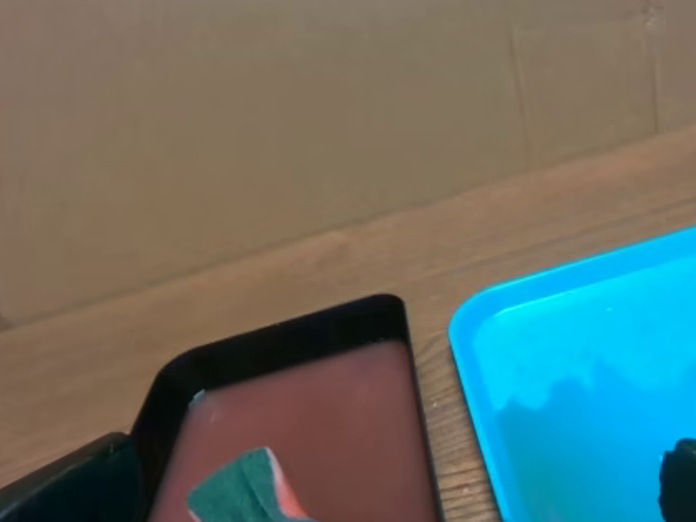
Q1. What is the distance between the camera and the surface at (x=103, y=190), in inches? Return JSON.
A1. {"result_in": 23.8}

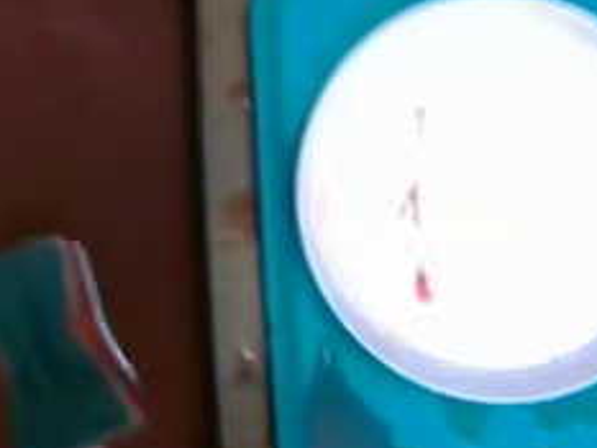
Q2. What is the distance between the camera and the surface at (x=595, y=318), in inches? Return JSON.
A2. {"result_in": 15.5}

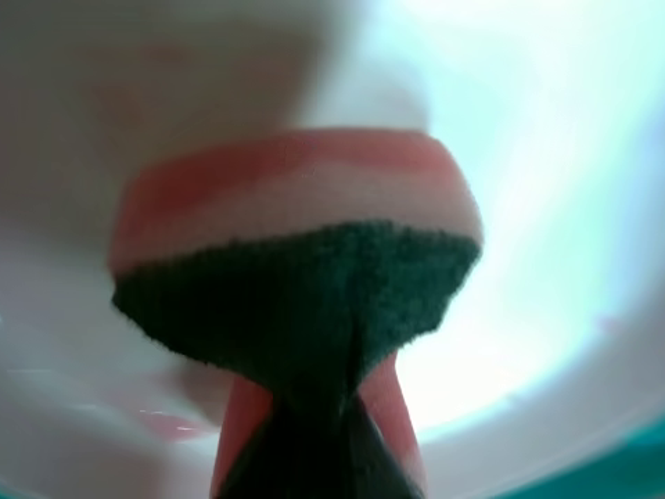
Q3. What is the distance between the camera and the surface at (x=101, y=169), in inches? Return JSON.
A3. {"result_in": 3.0}

